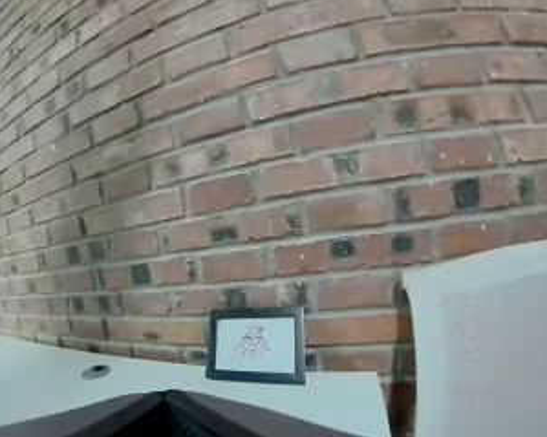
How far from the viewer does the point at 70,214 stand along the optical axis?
47.6 centimetres

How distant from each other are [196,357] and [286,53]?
530 millimetres

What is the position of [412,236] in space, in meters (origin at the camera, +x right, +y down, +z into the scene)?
(0.199, 0.022, 0.406)

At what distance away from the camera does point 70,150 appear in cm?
46.7

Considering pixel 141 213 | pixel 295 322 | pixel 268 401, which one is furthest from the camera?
pixel 141 213

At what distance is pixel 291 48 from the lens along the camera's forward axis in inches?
16.16

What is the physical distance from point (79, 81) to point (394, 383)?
80.7 cm

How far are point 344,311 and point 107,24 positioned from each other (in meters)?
0.683

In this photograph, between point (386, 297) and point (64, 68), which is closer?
point (386, 297)

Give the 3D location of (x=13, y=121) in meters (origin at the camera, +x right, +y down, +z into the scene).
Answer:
(-0.625, -0.285, 0.486)

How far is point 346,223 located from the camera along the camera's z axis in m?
0.416

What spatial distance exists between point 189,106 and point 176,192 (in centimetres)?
14.5

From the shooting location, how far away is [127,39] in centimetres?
43.9

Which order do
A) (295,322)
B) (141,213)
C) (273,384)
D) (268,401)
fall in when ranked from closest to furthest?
(268,401) → (273,384) → (295,322) → (141,213)

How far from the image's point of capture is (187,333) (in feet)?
1.493

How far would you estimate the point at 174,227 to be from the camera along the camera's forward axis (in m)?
0.447

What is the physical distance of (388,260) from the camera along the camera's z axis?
1.348 feet

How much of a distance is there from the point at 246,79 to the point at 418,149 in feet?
0.868

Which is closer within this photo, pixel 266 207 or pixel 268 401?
pixel 268 401

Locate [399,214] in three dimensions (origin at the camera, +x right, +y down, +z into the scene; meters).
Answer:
(0.178, -0.008, 0.407)

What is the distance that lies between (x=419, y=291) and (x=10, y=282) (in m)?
0.934

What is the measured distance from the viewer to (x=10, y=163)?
0.496 meters

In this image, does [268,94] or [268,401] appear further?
[268,94]
